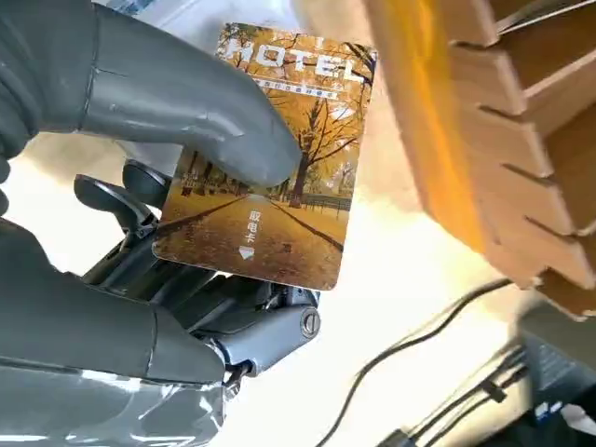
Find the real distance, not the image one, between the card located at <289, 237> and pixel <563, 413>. 661 mm
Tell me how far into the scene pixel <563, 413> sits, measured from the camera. 585 mm
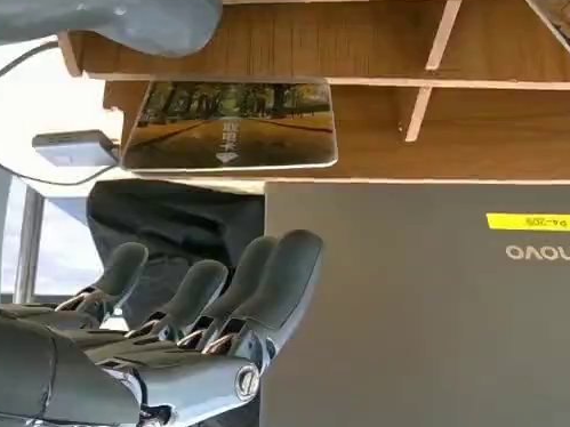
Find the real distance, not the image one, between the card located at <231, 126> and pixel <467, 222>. 242 mm
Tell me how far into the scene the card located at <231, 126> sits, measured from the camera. 137 mm
